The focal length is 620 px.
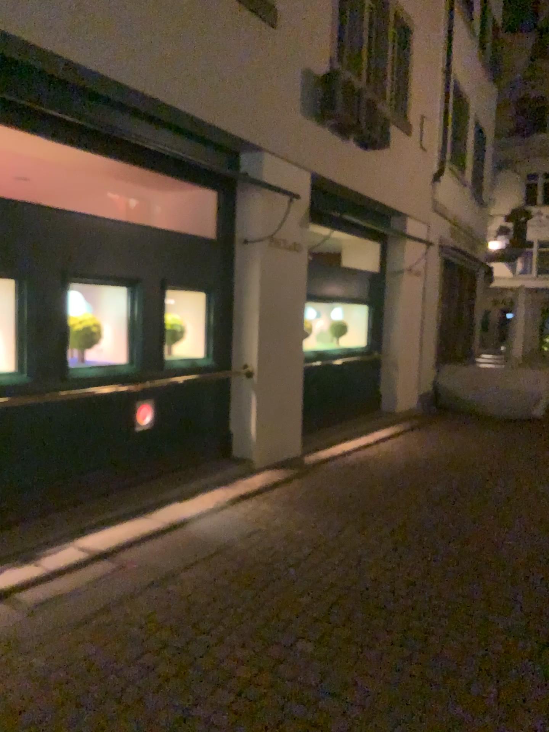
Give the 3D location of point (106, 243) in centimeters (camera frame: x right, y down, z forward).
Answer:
(-126, -87, 466)

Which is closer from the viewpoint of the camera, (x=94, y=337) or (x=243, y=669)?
(x=243, y=669)

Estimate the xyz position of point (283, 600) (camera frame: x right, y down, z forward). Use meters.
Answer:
(0.05, 1.35, 3.44)

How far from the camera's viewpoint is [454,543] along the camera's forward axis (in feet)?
14.6

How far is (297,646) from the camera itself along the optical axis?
9.80ft

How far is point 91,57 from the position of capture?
3998 mm

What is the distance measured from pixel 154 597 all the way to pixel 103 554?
611mm

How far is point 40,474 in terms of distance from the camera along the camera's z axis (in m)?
4.30

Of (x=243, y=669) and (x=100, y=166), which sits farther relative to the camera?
(x=100, y=166)

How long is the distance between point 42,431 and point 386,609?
2.55 meters

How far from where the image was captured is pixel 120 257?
479cm

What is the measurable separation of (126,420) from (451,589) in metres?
2.75

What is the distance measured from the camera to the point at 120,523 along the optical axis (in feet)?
14.1

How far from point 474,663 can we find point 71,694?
1.81 m

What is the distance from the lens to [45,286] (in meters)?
4.23

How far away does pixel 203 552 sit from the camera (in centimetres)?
400

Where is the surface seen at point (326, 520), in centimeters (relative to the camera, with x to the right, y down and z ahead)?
(40, 125, 475)

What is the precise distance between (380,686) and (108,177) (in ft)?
12.8

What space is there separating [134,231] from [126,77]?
3.76 ft

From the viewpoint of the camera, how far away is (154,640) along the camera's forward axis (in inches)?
116
